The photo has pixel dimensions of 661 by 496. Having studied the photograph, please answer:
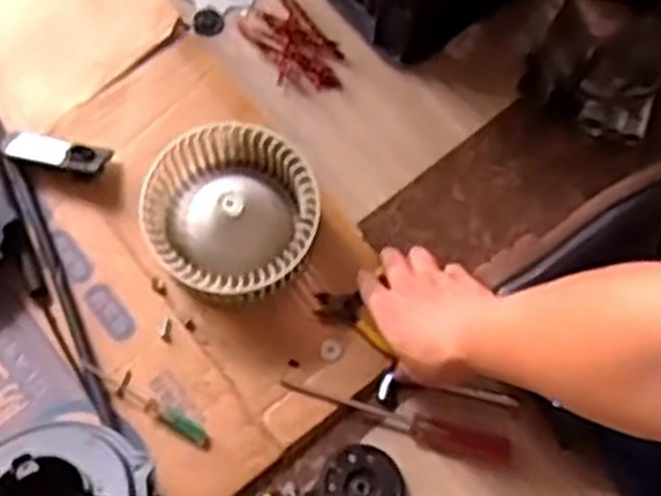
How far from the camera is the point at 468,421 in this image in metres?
0.769

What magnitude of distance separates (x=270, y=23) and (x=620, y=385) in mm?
561

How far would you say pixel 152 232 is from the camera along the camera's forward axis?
2.429 feet

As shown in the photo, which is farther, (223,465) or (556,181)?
(556,181)

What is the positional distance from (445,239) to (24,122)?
40.8 cm

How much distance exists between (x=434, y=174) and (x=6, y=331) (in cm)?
41.1

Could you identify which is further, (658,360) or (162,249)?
(162,249)

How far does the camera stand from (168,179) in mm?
752

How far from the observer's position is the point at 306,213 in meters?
0.757

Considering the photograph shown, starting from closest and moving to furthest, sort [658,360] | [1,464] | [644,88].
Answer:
1. [658,360]
2. [1,464]
3. [644,88]

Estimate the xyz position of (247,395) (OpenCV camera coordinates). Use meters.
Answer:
(-0.070, 0.124, 0.767)

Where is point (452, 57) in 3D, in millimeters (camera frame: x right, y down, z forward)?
(121, -190, 902)

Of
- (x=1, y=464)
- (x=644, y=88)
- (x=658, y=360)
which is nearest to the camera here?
(x=658, y=360)

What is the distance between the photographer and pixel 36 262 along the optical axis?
0.787 metres

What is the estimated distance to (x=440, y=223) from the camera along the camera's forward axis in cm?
84.3

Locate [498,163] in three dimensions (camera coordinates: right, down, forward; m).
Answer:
(0.162, -0.081, 0.873)

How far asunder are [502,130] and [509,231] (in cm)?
10.2

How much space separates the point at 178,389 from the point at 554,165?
41.2 centimetres

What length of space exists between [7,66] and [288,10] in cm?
27.5

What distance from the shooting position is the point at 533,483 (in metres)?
0.760

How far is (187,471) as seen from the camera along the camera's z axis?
741 mm

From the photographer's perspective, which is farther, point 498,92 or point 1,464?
point 498,92

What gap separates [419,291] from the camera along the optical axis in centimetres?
70.3
